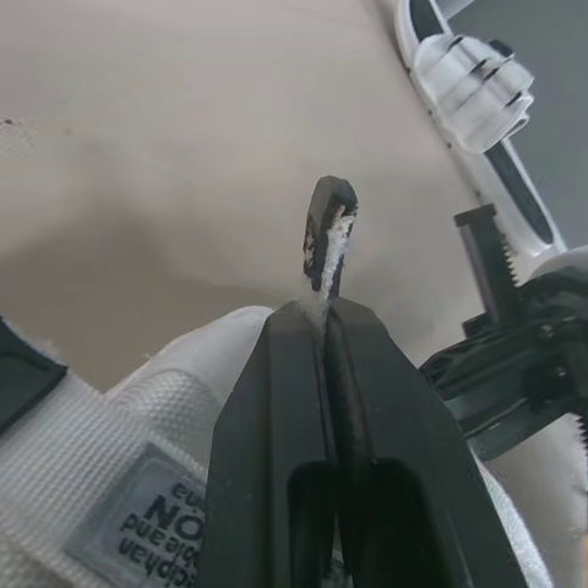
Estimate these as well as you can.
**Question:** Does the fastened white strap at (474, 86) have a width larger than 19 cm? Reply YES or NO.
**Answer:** NO

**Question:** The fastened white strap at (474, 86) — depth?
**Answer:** Approx. 385 mm

